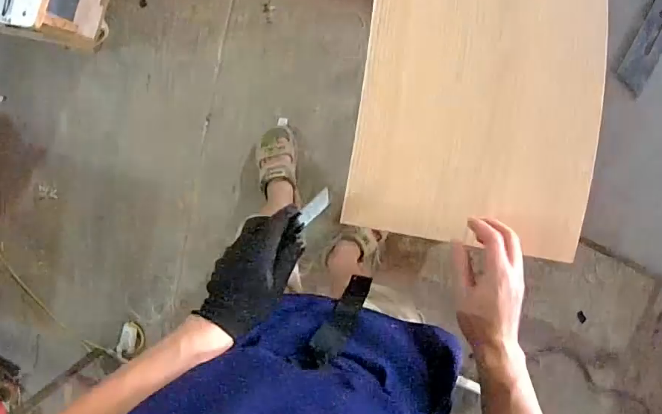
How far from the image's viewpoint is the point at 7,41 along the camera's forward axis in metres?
1.31

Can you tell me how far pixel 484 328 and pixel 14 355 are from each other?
177.7 cm

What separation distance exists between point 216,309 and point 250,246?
0.08 meters

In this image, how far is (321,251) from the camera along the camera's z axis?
1364mm

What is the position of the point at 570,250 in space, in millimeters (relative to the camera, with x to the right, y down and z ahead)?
(326, 59, 560)

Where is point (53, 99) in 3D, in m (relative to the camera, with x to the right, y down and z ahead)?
(-0.952, -0.377, 1.358)

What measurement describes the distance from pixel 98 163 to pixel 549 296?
1566mm

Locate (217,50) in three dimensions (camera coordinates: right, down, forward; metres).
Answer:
(-0.331, -0.471, 1.293)

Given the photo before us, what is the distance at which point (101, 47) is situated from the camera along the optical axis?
130.4 cm

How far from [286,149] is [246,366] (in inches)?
37.75

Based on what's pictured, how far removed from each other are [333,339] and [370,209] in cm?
15.7

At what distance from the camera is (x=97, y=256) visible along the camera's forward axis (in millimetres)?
1427

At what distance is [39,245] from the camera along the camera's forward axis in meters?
1.43

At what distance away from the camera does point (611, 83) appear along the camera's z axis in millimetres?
524

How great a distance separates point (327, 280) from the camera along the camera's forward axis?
4.346ft

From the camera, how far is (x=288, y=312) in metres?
0.54

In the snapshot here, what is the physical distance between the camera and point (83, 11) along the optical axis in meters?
1.06
